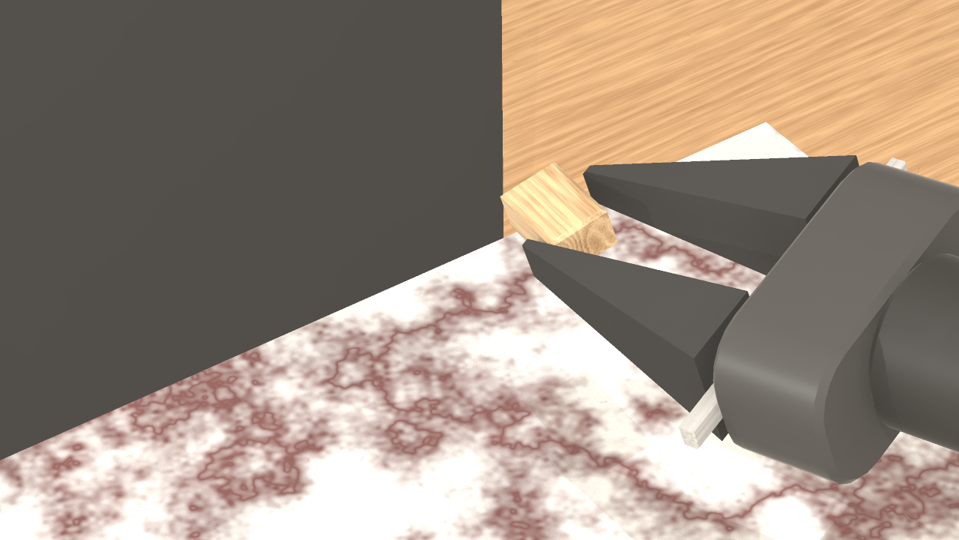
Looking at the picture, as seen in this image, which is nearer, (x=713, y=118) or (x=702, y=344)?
(x=702, y=344)

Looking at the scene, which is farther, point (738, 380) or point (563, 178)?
point (563, 178)

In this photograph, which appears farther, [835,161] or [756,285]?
[756,285]

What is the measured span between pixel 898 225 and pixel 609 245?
11.9cm

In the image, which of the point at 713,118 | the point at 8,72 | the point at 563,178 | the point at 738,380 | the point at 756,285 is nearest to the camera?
the point at 738,380

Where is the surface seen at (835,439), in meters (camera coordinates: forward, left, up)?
(1.002, -0.109, -0.052)

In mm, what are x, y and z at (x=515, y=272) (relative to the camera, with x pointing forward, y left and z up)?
(1440, -16, -1)

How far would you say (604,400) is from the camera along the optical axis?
137.6 centimetres

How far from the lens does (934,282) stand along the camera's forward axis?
0.998m

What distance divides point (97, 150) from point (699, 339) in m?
0.653

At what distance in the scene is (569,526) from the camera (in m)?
1.318

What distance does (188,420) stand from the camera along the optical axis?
1.369m

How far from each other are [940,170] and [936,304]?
175.7 cm

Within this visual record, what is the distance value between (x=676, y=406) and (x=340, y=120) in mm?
390

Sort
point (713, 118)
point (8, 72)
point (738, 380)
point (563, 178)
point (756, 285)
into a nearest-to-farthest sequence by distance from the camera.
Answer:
point (738, 380) → point (563, 178) → point (756, 285) → point (8, 72) → point (713, 118)

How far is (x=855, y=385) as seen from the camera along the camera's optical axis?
39.45 inches

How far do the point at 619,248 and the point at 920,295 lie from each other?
0.462 m

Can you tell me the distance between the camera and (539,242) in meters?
1.089

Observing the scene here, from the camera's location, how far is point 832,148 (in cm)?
275.4

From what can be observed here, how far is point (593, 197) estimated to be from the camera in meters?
1.117

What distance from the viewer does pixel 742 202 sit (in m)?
1.063

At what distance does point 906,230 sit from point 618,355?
389mm

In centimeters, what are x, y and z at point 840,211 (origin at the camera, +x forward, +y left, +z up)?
(103.2, -11.4, 1.8)
